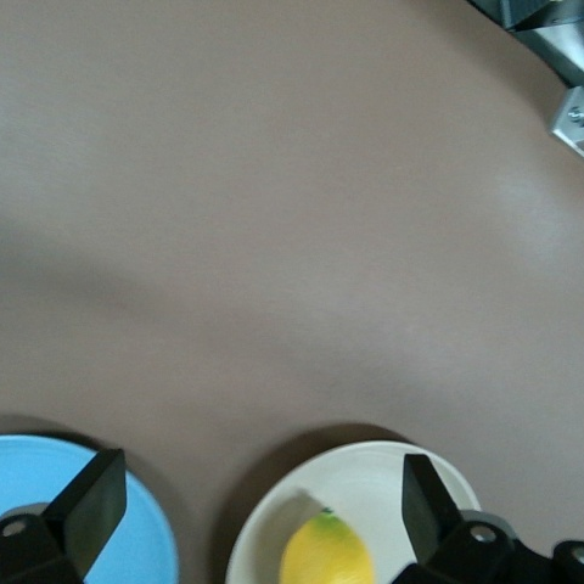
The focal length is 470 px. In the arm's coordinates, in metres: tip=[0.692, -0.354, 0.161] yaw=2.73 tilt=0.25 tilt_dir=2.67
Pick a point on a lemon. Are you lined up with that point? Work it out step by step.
Lemon: pixel (324, 552)
Going straight down, the gripper lands at: (220, 365)
Offset right in the image ≈ 0.058 m
Offset up in the image ≈ -0.118 m
Image right, in the arm's axes = (cos(yaw), sin(yaw)) = (cos(2.73), sin(2.73)) = (-0.916, 0.400)
Image up, in the arm's axes = (-sin(yaw), cos(yaw)) = (-0.400, -0.916)
Move = offset right × image right + offset up × image up = 0.058 × (-0.916, 0.400) + (-0.118) × (-0.400, -0.916) = (-0.006, 0.131) m
Target = tip + move = (0.692, -0.354) + (-0.006, 0.131) = (0.686, -0.223) m
Length of the move = √((-0.006)² + 0.131²) = 0.131 m
Lined up (within 0.02 m)? 0.131 ≥ 0.02, so no
